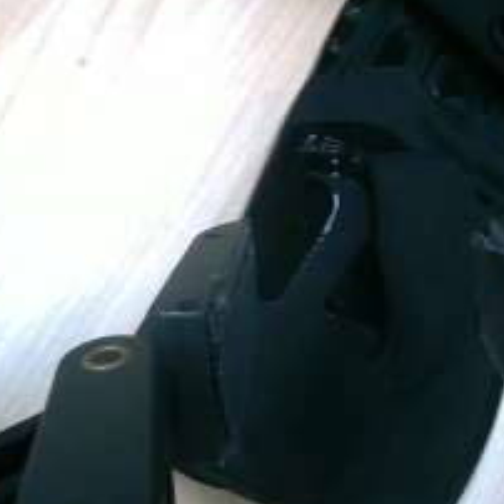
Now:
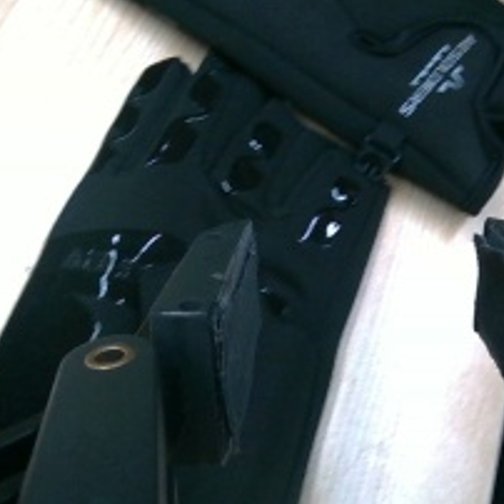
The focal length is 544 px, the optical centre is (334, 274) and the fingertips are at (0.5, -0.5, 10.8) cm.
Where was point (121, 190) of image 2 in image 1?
[347, 89]
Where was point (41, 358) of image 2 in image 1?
[293, 227]
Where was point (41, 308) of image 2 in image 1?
[283, 184]
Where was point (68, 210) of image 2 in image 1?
[300, 102]
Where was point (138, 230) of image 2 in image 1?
[366, 125]
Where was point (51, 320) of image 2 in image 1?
[295, 194]
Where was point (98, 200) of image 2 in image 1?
[327, 96]
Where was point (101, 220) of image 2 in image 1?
[331, 113]
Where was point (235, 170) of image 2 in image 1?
[444, 80]
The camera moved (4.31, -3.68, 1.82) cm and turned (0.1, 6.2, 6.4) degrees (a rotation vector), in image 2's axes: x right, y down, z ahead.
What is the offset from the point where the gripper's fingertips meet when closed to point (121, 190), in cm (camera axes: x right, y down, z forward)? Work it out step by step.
In image 1: (347, 89)
Lens distortion: small
Without the rotation = (347, 89) rotated by (-0.1, -6.2, -6.4) degrees = (267, 92)
Shift in x = 267 - 121 = 146 px
Pixels from centre = 267 - 334 = -67 px
Depth = (focal length * move right - pixels from centre * move ahead) / shift = (544 * 4.31 - (-67) * 1.82) / 146 = (2344.64 - (-121.94)) / 146 = 2466.58 / 146 = 16.9 cm
Right of the camera = (x - centre x) * depth / focal length = (121 - 334) * 16.9 / 544 = -6.6 cm
Down from the camera = (y - centre y) * depth / focal length = (190 - 274) * 16.9 / 544 = -2.6 cm
From the fingertips = (right, down, depth) - fingertips = (-6.6, -2.6, 16.9) - (0.5, -0.5, 10.8) = (-7.1, -2.1, 6.1) cm
Is that point where the fingertips would close? no
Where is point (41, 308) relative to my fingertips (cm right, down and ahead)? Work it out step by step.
In image 1: (283, 184)
Lens distortion: small
Without the rotation = (283, 184) rotated by (-0.1, -6.2, -6.4) degrees = (213, 193)
Shift in x = 213 - 41 = 172 px
Pixels from centre = 213 - 334 = -121 px
Depth = (focal length * move right - pixels from centre * move ahead) / shift = (544 * 4.31 - (-121) * 1.82) / 172 = (2344.64 - (-220.22)) / 172 = 2564.86 / 172 = 14.9 cm
Right of the camera = (x - centre x) * depth / focal length = (41 - 334) * 14.9 / 544 = -8.0 cm
Down from the camera = (y - centre y) * depth / focal length = (308 - 274) * 14.9 / 544 = 0.9 cm
From the fingertips = (right, down, depth) - fingertips = (-8.0, 0.9, 14.9) - (0.5, -0.5, 10.8) = (-8.5, 1.4, 4.1) cm
Is that point where the fingertips would close? no
